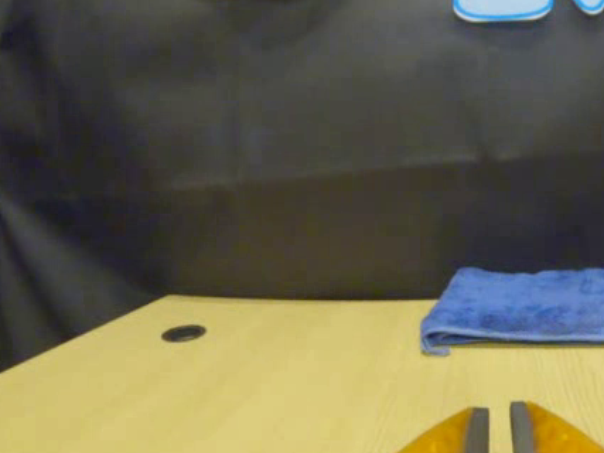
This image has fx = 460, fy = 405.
> Is the separation between point (572, 323) and the camera under 600 mm? Return a boolean.
True
> Quick one: how much further out is point (143, 57) than point (589, 169) (mm)? A rough figure will do.
About 184 mm.
> Where along the depth axis is point (265, 305), counting from the camera (mm)? A rough figure will do.
Its depth is about 653 mm.
> Need to know the nearer one: point (440, 87) or point (239, 145).
Going with point (440, 87).
> Let me know the depth of point (371, 53). Give it in mm. A rough figure will do.
501 mm or so.
